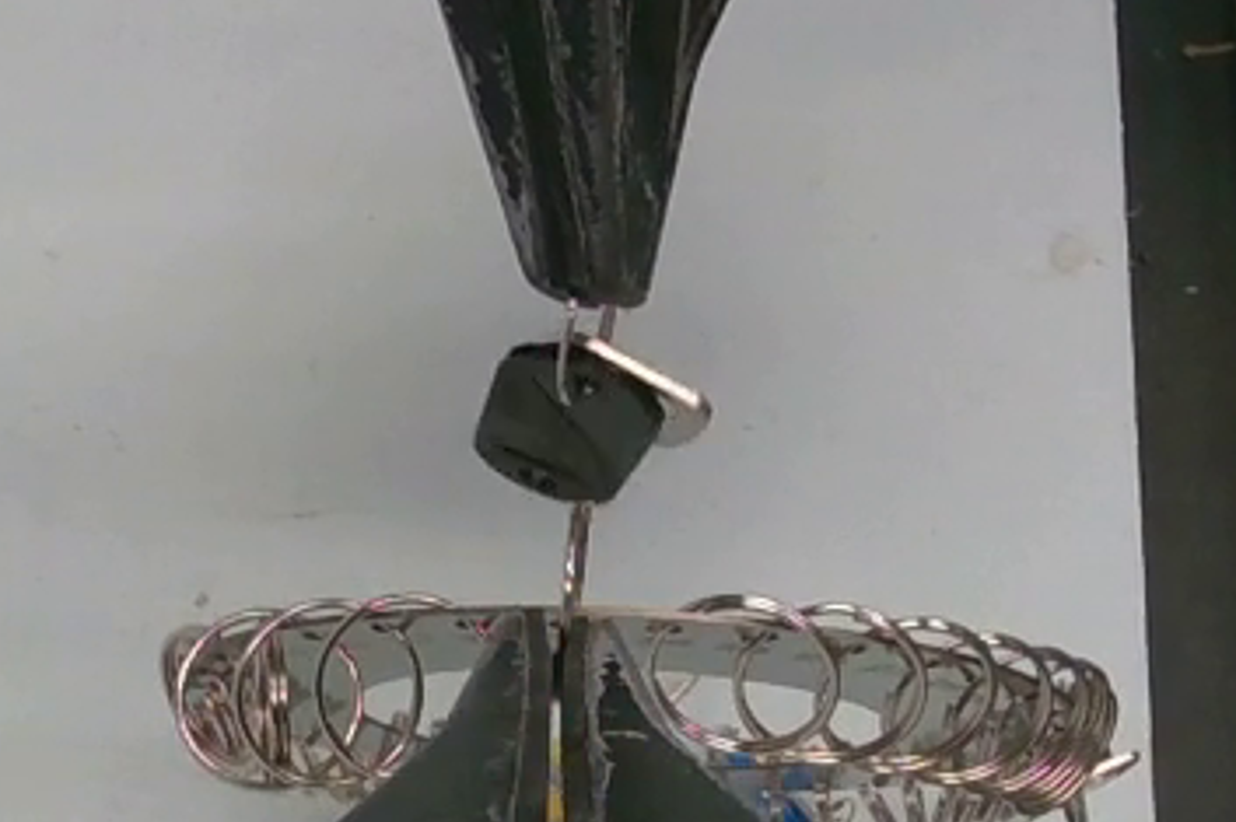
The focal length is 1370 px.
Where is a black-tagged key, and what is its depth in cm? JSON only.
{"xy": [572, 452], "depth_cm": 16.1}
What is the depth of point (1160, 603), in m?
0.338
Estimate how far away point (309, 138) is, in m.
0.431
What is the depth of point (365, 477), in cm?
38.3
